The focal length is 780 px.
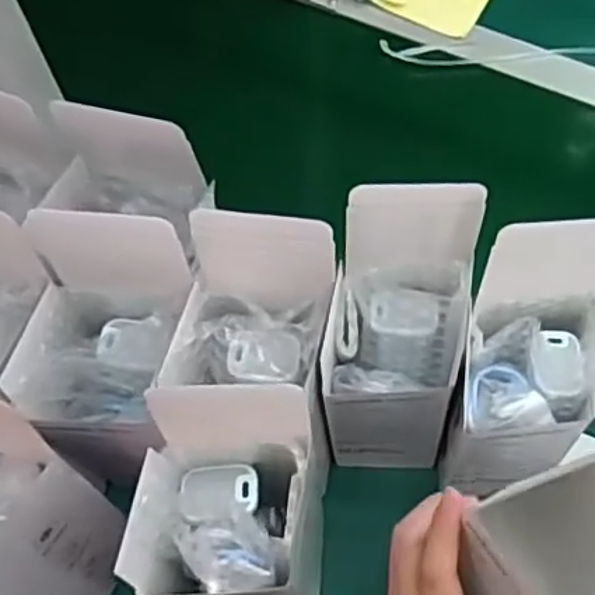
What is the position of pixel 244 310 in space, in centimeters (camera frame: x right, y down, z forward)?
(-2.7, 0.8, 43.0)

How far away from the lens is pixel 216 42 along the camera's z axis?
2.665ft

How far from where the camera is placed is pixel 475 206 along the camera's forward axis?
15.20 inches

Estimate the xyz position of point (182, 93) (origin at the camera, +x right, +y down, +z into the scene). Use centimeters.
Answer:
(-11.0, -20.1, 81.7)

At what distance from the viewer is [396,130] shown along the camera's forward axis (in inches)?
36.24

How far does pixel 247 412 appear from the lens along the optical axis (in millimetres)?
404

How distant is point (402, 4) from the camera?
0.761 metres

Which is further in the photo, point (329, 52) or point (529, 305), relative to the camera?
point (329, 52)

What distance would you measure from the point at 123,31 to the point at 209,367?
0.430m

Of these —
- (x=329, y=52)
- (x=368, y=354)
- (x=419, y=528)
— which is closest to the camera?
(x=419, y=528)

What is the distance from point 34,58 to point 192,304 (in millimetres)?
164

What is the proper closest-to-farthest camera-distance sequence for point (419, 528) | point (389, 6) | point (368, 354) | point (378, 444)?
point (419, 528) < point (368, 354) < point (378, 444) < point (389, 6)

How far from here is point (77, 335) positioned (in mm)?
453

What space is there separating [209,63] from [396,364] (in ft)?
1.559

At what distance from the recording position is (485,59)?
0.721 metres

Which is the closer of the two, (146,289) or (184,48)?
(146,289)

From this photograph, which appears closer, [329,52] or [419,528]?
[419,528]

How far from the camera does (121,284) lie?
0.438 meters

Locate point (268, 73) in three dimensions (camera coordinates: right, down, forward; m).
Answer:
(-0.027, -0.232, 0.847)

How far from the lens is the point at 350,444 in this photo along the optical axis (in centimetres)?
52.9

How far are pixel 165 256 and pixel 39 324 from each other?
0.079m

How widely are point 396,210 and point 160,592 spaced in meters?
0.223

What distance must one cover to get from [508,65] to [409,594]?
0.529 metres
